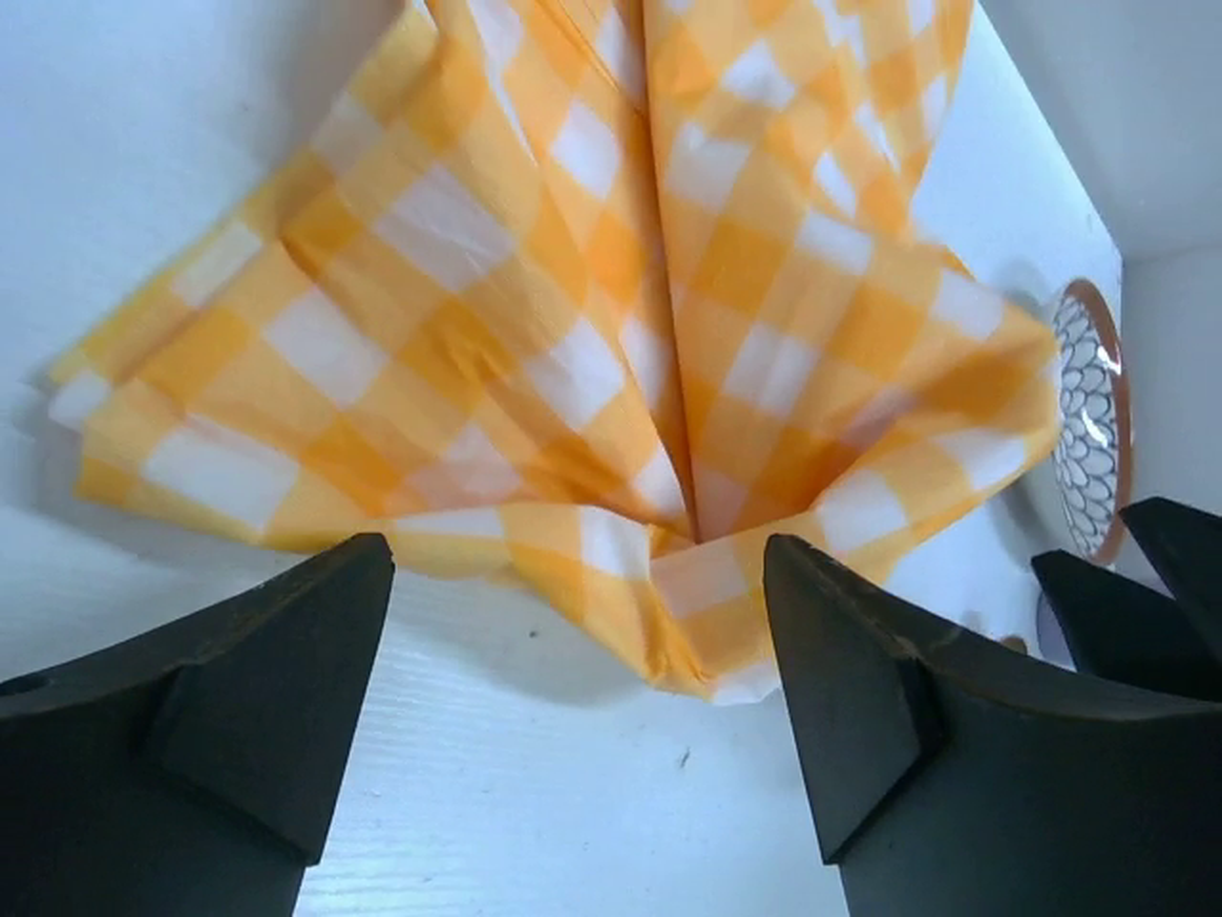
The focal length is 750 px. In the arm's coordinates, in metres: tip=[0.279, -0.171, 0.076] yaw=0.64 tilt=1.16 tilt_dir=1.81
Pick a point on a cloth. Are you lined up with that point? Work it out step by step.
Cloth: pixel (587, 314)
Where the gripper would land if lowered vertically: (460, 551)
Offset right in the picture ≈ 0.030 m
Offset up in the picture ≈ 0.065 m
Picture right, in the arm's axes = (cos(yaw), sin(yaw)) = (cos(0.64), sin(0.64)) = (0.802, 0.597)
Picture up, in the arm's axes = (-sin(yaw), cos(yaw)) = (-0.597, 0.802)
Move = offset right × picture right + offset up × picture up = 0.030 × (0.802, 0.597) + 0.065 × (-0.597, 0.802) = (-0.015, 0.070) m
New position = tip + move = (0.279, -0.171) + (-0.015, 0.070) = (0.264, -0.101) m
Length of the move = √((-0.015)² + 0.070²) = 0.072 m
Lined up (within 0.02 m)? 0.072 ≥ 0.02, so no
